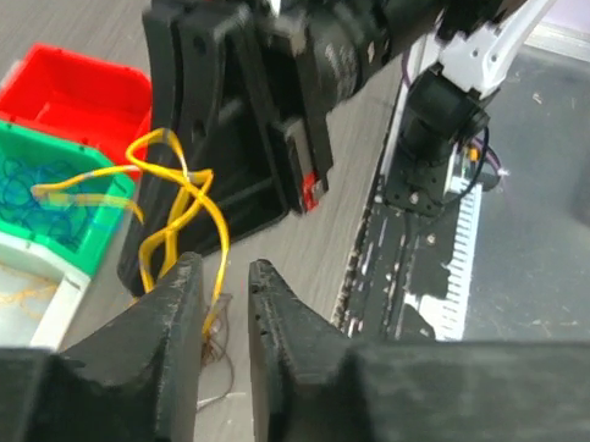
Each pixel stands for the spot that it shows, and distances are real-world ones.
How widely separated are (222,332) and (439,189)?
0.322 metres

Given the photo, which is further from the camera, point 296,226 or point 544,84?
point 544,84

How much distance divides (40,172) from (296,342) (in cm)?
58.8

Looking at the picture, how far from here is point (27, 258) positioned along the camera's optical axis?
0.506m

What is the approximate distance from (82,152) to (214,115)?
0.401 metres

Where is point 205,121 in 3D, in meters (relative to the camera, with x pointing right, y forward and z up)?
(-0.035, 0.200, 0.038)

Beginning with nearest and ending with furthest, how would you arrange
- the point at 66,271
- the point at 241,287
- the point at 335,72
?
the point at 335,72 → the point at 66,271 → the point at 241,287

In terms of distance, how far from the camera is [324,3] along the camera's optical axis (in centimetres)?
23.2

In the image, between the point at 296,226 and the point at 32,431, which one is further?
the point at 296,226

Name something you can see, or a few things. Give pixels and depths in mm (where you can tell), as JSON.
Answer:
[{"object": "green bin", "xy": [70, 242]}, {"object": "red bin", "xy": [81, 87], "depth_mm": 636}]

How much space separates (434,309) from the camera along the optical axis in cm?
61.5

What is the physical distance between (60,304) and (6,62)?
382 mm

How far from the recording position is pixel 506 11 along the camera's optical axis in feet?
0.933

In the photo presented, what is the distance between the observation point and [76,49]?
27.68 inches

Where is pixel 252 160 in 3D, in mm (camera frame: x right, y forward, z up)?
(-19, 226, 26)

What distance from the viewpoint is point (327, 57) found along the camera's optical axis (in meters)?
0.223

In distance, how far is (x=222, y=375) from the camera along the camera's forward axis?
546mm

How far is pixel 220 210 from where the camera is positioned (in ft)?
0.757
